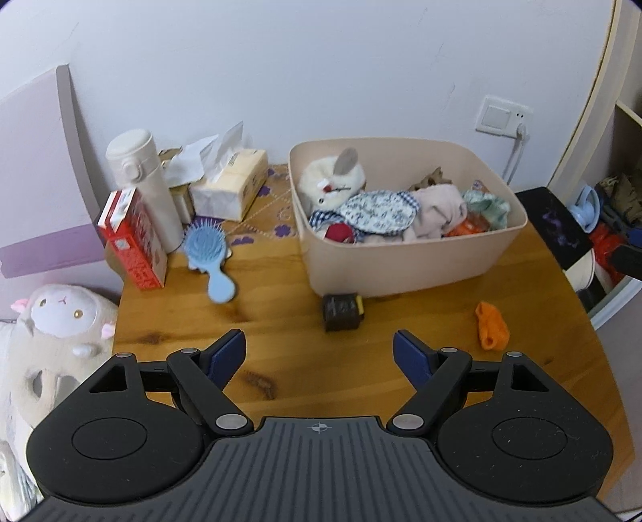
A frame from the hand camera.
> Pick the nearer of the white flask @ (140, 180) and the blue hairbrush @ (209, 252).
the white flask
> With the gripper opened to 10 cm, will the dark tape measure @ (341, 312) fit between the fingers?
yes
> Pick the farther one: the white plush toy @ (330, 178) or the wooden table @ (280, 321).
the white plush toy
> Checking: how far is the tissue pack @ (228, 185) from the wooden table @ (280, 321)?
about 20.5 cm
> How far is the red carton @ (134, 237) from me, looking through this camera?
about 28.7 cm
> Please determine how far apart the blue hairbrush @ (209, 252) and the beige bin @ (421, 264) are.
about 26.3 cm
